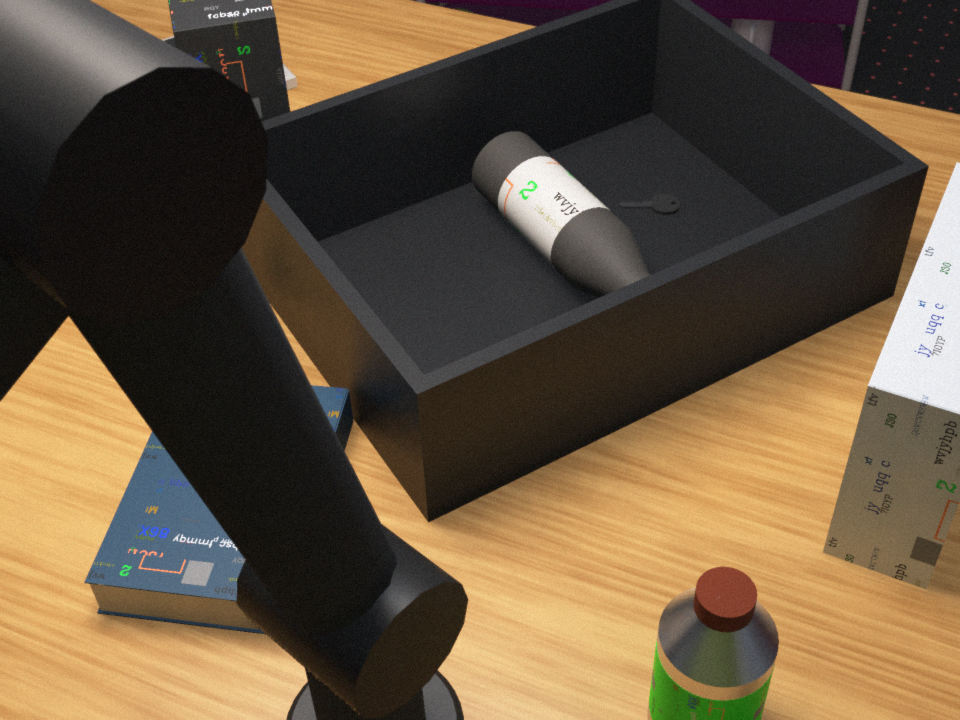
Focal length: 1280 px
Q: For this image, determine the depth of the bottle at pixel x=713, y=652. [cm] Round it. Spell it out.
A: sixty-three centimetres
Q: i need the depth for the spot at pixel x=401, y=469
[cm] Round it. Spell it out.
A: eighty-three centimetres
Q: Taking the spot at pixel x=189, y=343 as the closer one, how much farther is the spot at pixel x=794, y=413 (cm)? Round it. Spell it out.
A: forty-nine centimetres
